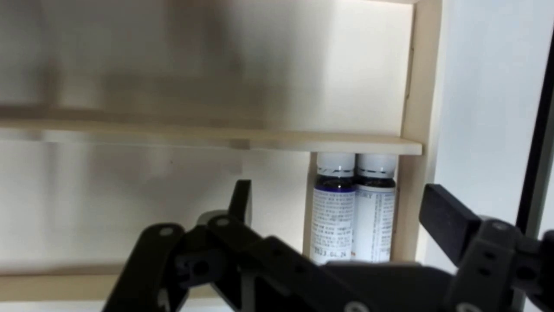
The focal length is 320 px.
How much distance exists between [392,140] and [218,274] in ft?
0.397

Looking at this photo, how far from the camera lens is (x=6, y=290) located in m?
0.171

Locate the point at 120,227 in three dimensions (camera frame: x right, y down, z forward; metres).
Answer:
(-0.091, 0.040, 0.183)

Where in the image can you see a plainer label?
[375, 223]

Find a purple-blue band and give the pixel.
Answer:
(335, 190)

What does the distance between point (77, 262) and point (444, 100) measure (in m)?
0.242

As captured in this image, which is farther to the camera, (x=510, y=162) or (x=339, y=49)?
(x=510, y=162)

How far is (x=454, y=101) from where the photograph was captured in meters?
0.202

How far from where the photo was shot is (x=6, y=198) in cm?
17.3

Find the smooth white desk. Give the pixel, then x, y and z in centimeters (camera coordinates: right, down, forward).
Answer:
[484,108], at (13.3, -3.2, 20.5)

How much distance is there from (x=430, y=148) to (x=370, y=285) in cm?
11.0

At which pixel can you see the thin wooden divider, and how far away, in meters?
(194, 138), 0.162 meters

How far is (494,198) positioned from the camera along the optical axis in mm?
213

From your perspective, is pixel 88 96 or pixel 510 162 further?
pixel 510 162

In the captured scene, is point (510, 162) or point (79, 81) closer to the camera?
point (79, 81)

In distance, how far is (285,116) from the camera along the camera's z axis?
0.186 m

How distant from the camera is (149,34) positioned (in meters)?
0.173

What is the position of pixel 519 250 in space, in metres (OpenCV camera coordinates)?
(0.083, 0.032, 0.110)

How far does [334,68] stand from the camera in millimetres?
186

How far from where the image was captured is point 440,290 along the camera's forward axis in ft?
0.283

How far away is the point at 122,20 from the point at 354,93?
0.135m
